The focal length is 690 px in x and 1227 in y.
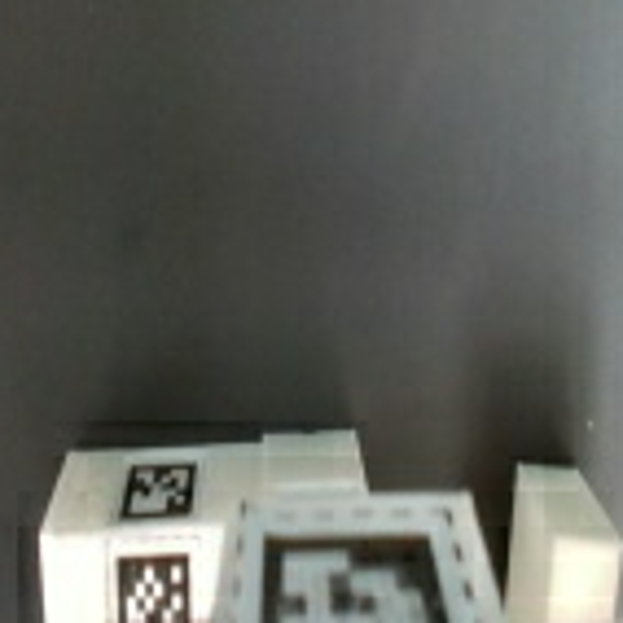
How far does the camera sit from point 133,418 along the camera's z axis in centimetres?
21.7

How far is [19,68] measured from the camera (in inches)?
7.79

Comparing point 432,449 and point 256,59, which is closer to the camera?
point 256,59

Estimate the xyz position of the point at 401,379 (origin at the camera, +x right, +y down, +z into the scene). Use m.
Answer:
(0.029, 0.012, 0.222)

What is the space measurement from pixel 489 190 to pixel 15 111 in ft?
0.464

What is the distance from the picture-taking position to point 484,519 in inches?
9.10

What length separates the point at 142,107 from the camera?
0.202 metres

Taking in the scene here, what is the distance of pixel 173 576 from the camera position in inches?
7.58

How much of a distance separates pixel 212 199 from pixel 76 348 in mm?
50

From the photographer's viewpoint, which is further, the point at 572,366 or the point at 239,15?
the point at 572,366

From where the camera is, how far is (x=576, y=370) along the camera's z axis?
0.225 metres

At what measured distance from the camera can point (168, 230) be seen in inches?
8.21

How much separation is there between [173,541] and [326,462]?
0.048 metres

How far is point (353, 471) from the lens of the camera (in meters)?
0.207

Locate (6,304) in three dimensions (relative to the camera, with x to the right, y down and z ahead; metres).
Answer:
(-0.092, -0.001, 0.209)

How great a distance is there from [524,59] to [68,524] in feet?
0.499

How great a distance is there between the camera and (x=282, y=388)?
21.9 centimetres

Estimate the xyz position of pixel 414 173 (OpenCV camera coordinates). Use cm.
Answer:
(3.1, -2.4, 21.2)

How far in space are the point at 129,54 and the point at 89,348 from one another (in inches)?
2.06

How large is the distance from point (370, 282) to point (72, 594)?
101 millimetres

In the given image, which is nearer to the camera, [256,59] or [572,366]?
[256,59]
